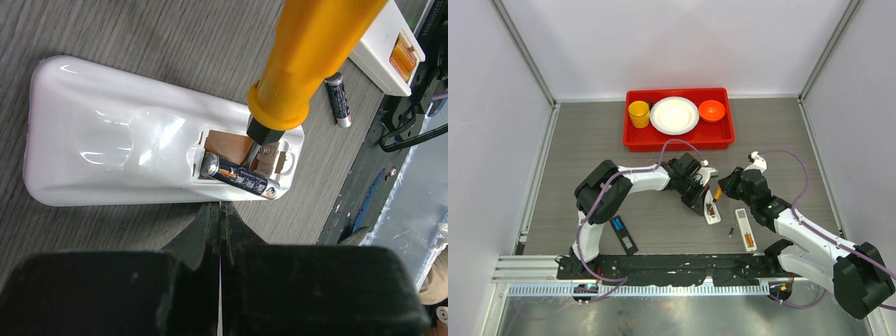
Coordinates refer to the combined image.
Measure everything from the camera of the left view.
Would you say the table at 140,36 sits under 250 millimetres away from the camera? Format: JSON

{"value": true}

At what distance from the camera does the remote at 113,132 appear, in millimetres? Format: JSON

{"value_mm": 94}

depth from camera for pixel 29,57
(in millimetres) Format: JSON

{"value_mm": 86}

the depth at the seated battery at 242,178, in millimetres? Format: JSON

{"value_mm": 123}

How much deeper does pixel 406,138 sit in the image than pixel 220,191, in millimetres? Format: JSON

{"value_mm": 147}

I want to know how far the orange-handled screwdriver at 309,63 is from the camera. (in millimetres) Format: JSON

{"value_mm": 59}

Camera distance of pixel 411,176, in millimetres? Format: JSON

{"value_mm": 353}

